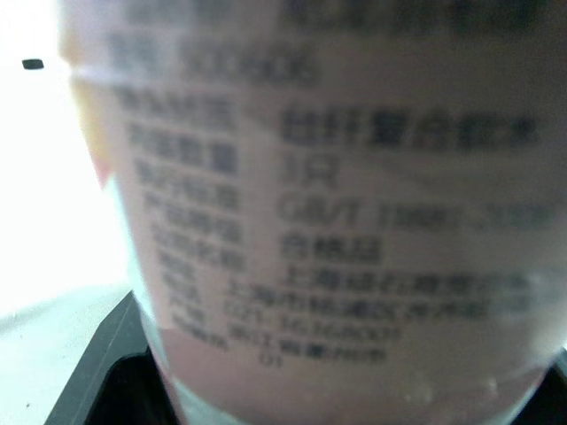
The camera sees point (486, 314) at a depth of 0.052 m.
The depth at point (394, 47) is 0.039 m.
The Euclidean distance from point (139, 350) to point (356, 144) measures 0.052 m.
The distance between the lens and point (396, 189) is 0.044 m.
